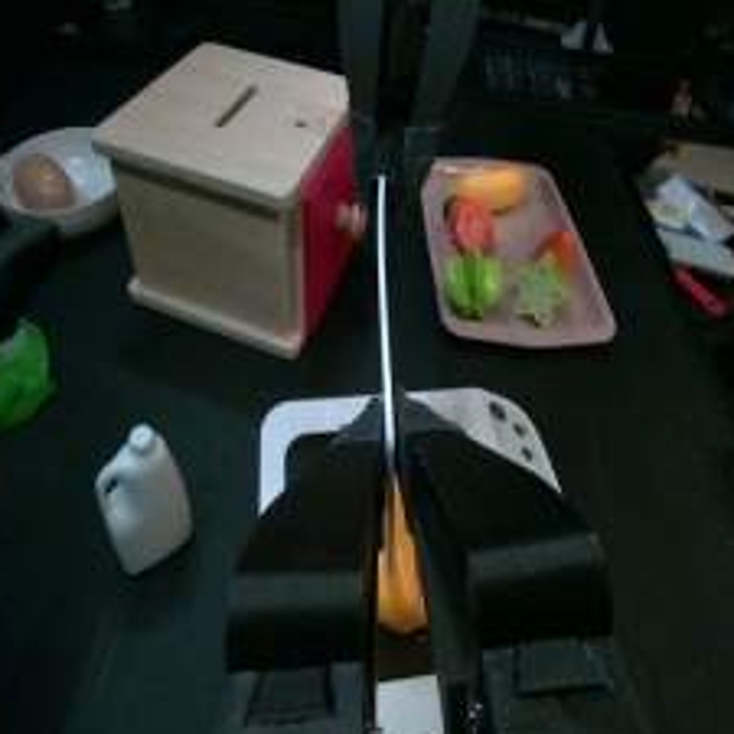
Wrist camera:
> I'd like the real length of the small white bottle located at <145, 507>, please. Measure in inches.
Roughly 2.4in
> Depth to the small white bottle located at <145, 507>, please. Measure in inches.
Roughly 10.8in
